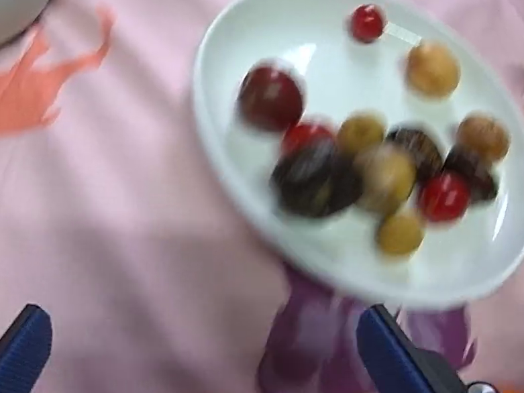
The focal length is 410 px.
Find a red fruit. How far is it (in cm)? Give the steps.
Position in the image: (304, 132)
Edges: (281, 142), (329, 126)
Size in the image = sqrt((329 - 281)^2 + (142 - 126)^2) = 51 px
Actual size ≈ 2.8 cm
Depth = focal length * actual size / size in the image = 410 * 2.8 / 51 = 22.5 cm
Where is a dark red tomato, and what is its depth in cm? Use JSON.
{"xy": [446, 196], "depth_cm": 20.9}
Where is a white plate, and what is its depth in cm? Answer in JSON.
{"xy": [294, 23], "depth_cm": 28.3}
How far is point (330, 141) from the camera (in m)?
0.20
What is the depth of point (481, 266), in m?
0.20
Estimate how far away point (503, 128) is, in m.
0.23
